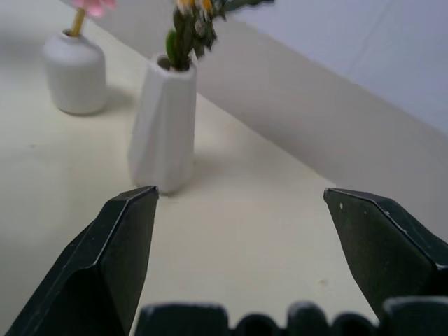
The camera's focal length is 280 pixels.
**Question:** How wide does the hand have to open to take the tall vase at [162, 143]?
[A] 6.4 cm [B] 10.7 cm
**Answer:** A

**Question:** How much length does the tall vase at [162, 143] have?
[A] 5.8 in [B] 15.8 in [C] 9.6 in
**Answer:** A

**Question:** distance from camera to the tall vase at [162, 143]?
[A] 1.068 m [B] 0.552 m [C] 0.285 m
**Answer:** C

